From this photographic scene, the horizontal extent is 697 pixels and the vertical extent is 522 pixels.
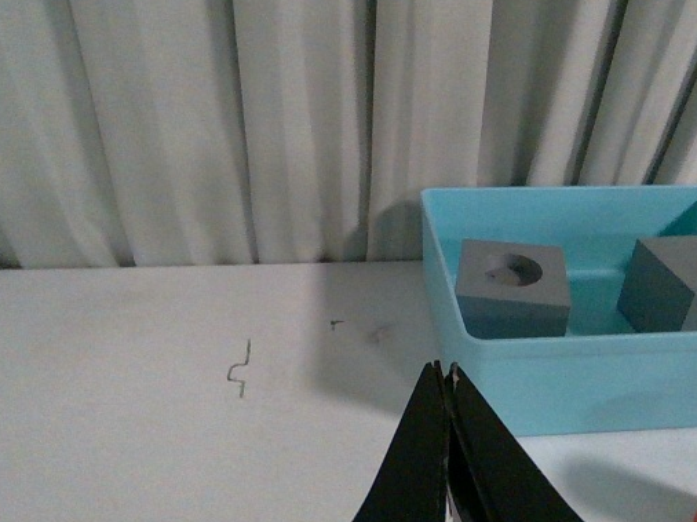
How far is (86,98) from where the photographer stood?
0.521 meters

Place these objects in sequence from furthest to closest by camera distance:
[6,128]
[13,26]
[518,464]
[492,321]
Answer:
1. [6,128]
2. [13,26]
3. [492,321]
4. [518,464]

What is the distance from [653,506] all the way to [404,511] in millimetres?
376

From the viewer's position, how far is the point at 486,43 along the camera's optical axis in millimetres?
479

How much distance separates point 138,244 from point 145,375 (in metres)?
0.177

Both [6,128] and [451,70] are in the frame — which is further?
[6,128]

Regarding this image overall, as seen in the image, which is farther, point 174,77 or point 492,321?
point 174,77

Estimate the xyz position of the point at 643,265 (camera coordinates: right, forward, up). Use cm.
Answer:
(26.8, 48.2, -0.4)

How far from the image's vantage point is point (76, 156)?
0.550m

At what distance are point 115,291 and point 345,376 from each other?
27.6 centimetres

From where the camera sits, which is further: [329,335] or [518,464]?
[329,335]

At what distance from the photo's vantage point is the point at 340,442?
0.412m

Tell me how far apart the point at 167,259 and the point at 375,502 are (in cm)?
58.8

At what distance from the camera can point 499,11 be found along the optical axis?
47.7 cm

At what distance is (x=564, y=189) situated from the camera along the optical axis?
54.6 cm

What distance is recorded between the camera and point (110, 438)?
42.4 cm

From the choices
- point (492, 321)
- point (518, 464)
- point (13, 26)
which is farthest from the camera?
point (13, 26)

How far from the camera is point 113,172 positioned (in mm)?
551

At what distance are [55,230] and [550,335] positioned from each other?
0.501m

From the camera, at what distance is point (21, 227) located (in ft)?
1.925

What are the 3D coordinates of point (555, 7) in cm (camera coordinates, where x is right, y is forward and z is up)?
(18.5, 47.5, 22.7)

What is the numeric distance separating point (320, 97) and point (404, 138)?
87 mm

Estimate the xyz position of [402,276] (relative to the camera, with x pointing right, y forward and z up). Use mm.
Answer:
(60, 597, -16)
